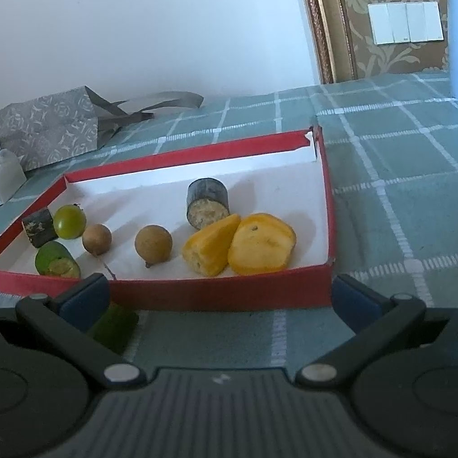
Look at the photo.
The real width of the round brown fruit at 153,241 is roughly 1 inch.
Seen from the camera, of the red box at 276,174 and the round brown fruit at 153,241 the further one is the red box.
